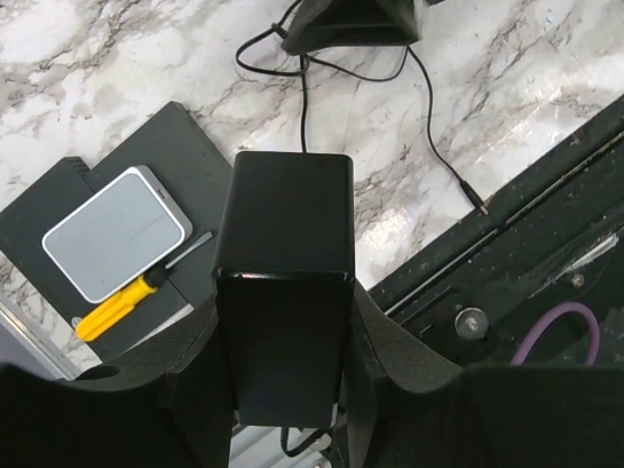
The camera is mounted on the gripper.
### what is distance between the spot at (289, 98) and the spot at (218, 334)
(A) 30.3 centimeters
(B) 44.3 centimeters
A

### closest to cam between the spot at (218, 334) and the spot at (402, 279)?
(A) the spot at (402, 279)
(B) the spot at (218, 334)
B

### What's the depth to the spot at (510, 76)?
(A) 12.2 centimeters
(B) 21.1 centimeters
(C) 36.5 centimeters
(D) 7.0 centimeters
C

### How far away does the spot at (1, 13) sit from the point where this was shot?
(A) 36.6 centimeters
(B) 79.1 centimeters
A

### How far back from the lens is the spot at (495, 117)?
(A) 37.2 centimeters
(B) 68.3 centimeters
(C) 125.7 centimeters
A

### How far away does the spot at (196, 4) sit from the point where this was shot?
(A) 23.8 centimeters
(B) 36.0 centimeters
B

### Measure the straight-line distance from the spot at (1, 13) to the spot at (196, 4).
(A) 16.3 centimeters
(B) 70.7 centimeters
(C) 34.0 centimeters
A

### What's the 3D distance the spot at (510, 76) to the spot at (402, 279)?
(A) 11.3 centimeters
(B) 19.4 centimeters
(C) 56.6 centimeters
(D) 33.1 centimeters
B

